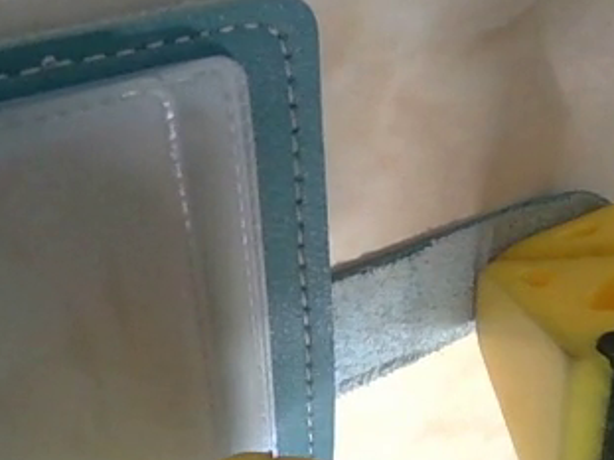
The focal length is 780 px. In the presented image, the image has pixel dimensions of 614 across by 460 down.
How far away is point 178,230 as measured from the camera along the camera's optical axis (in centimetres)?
9.0

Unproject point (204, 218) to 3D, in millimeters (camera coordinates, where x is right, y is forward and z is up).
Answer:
(-12, 91, 1)

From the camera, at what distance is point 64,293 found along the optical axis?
0.086 metres

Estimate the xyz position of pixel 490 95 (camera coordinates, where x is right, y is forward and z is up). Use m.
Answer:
(0.026, 0.109, 0.019)

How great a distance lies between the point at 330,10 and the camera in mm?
89

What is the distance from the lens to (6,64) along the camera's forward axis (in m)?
0.072

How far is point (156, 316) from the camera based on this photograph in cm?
9.4

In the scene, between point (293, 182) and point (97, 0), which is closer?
point (97, 0)

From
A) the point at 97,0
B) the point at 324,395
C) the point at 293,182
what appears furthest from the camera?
the point at 324,395

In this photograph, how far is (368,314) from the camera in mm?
115

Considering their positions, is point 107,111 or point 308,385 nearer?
point 107,111

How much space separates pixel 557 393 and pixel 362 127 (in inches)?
1.56

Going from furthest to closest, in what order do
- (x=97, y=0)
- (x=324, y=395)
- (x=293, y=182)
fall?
(x=324, y=395), (x=293, y=182), (x=97, y=0)

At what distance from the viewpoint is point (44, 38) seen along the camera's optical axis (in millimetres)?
73

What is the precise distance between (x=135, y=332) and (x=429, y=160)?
0.152ft

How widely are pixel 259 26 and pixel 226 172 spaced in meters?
0.017

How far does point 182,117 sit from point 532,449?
0.063 meters

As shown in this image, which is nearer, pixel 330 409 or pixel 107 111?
pixel 107 111

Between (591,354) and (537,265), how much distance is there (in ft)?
0.097

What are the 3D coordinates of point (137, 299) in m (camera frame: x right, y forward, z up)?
(-0.020, 0.091, -0.008)

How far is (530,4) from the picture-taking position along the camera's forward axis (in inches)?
4.15

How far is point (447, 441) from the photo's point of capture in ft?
0.468
